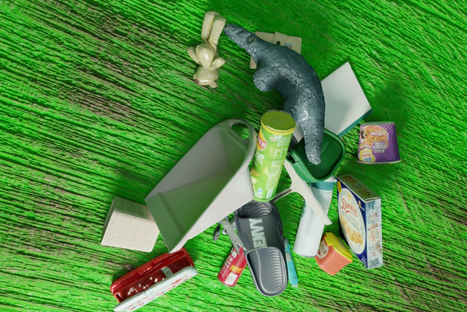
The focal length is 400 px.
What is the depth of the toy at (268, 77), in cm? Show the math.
Edge pixels: (224, 25), (321, 161)
True span ~ 36.2 cm
Apparent span = sqrt((321 - 224)**2 + (161 - 25)**2) = 167 px
Depth = focal length * true span / apparent span = 400 * 36.2 / 167 = 86.7 cm
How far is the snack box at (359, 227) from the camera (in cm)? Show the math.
Edge pixels: (363, 183), (366, 267)
True span ~ 20.9 cm
Apparent span = sqrt((366 - 363)**2 + (267 - 183)**2) = 84 px
Depth = focal length * true span / apparent span = 400 * 20.9 / 84 = 99.5 cm
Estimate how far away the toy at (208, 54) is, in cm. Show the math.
Edge pixels: (206, 12), (205, 86)
True span ~ 15.6 cm
Apparent span = sqrt((206 - 205)**2 + (86 - 12)**2) = 74 px
Depth = focal length * true span / apparent span = 400 * 15.6 / 74 = 84.3 cm
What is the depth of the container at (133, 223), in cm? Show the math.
Edge pixels: (105, 219), (158, 236)
True span ~ 12.4 cm
Apparent span = sqrt((158 - 105)**2 + (236 - 219)**2) = 56 px
Depth = focal length * true span / apparent span = 400 * 12.4 / 56 = 88.6 cm
